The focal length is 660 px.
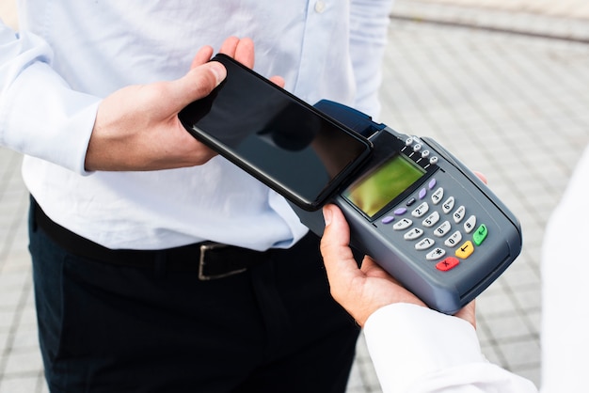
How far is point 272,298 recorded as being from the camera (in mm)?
834

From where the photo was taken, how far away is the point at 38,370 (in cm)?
165

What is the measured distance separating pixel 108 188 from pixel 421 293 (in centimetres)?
37

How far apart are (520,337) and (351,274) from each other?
1.27 m

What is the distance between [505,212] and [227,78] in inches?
12.7

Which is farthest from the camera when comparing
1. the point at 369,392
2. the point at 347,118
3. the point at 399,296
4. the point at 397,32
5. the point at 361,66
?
the point at 397,32

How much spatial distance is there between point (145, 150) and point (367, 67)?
1.29 ft

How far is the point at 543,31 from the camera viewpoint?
321cm

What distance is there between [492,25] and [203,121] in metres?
2.89

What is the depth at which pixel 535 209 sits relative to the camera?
7.04 ft

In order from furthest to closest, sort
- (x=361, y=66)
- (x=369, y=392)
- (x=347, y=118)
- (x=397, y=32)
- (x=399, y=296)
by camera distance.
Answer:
(x=397, y=32) > (x=369, y=392) > (x=361, y=66) > (x=347, y=118) > (x=399, y=296)

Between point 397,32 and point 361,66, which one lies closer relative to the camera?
point 361,66

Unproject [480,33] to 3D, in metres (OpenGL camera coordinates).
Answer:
(0.91, 0.80, -3.22)

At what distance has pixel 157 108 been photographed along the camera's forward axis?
0.64 m

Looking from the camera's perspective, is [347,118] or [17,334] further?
[17,334]

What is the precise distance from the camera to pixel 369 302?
62 centimetres

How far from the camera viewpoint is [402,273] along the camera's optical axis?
629mm

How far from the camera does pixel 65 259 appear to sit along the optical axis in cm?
78

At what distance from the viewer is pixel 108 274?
0.78 meters

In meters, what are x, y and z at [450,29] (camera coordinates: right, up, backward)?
(0.78, 0.84, -3.30)

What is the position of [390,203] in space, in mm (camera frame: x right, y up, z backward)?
(99, -7, -672)

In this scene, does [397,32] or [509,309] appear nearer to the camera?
[509,309]

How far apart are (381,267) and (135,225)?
289mm
